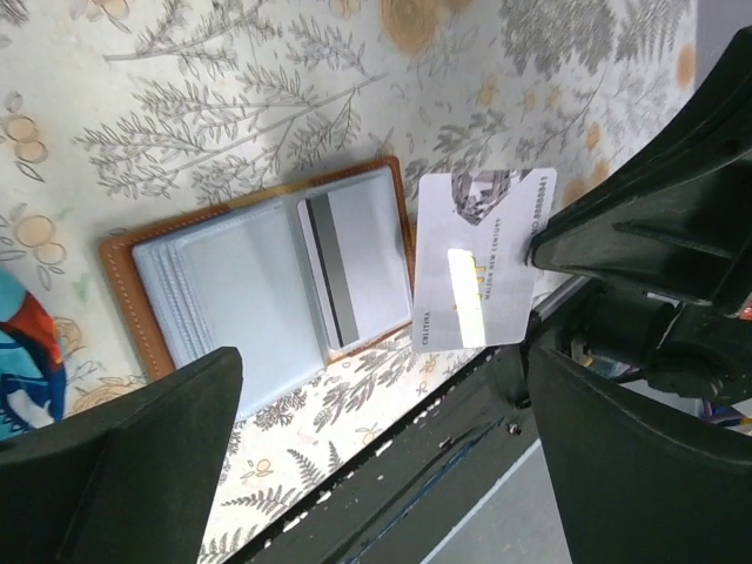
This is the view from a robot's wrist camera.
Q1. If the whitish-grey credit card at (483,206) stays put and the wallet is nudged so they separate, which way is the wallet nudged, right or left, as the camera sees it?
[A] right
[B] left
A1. B

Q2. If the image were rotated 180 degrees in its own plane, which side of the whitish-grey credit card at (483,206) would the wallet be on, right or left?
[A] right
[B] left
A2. A

